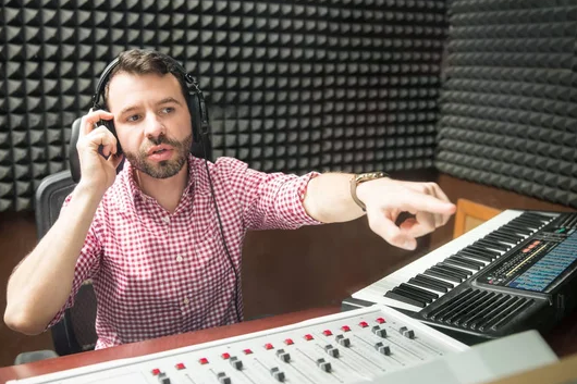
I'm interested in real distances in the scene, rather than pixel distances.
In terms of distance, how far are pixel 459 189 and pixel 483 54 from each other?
0.64 m

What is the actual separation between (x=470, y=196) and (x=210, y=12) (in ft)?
4.81

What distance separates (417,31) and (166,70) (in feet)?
5.30

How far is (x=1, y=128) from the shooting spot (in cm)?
180

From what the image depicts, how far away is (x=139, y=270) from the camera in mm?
1236

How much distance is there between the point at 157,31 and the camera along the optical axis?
196 cm

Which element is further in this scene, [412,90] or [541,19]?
[412,90]

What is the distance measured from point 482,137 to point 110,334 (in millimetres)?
1885

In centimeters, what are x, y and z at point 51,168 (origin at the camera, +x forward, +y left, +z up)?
(191, 83, 8)

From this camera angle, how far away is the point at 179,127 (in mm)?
1277

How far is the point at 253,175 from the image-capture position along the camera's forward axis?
1432 mm

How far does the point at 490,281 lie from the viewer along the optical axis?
3.67ft

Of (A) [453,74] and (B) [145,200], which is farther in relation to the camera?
(A) [453,74]

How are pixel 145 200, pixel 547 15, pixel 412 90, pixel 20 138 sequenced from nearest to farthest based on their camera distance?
pixel 145 200, pixel 20 138, pixel 547 15, pixel 412 90

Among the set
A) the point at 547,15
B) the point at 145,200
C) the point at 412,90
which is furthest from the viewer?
the point at 412,90

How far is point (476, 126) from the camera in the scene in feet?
8.29

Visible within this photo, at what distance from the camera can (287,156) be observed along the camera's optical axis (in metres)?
2.32

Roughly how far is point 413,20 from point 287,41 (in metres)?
0.68

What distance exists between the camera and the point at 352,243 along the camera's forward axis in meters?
2.53

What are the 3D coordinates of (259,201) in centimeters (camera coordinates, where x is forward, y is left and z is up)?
(140, 7, -2)

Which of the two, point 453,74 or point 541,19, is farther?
point 453,74

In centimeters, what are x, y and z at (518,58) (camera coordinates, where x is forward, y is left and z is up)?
(230, -96, 56)

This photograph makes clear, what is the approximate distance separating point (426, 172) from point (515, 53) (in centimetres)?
72
